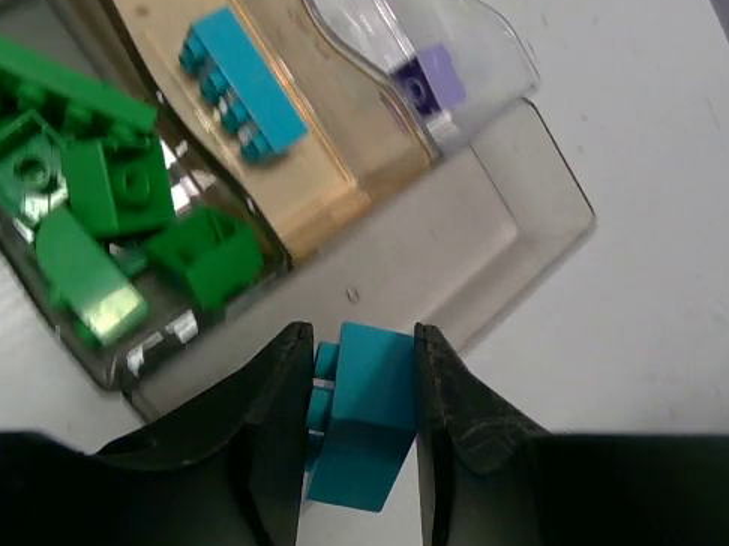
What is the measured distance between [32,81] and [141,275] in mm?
76

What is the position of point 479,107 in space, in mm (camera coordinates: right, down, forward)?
(56, -80, 283)

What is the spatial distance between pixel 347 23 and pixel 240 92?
0.306ft

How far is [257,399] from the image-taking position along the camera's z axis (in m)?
0.094

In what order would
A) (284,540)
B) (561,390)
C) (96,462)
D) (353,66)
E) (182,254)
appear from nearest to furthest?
(96,462)
(284,540)
(182,254)
(353,66)
(561,390)

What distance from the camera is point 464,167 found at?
1.116 feet

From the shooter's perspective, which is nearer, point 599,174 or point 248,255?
point 248,255

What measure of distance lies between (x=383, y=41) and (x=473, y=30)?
4.9 centimetres

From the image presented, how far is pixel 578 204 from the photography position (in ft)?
1.230

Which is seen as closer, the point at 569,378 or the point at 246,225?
the point at 246,225

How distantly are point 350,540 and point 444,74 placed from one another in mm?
242

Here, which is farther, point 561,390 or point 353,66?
point 561,390

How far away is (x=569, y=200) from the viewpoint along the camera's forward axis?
0.372 m

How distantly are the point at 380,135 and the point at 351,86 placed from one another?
0.026 m

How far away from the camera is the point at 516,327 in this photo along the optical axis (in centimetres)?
35.0

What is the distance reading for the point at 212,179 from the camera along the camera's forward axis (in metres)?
0.237

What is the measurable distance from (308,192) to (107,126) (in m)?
0.104

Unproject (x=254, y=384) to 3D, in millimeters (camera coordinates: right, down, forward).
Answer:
(-19, 19, 101)

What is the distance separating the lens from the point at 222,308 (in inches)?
8.76

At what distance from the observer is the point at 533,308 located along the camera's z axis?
356mm

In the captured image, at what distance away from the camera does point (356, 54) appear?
25.4cm

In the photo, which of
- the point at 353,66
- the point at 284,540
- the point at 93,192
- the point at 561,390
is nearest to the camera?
the point at 284,540

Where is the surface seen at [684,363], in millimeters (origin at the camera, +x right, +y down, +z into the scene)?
(228, 65, 409)
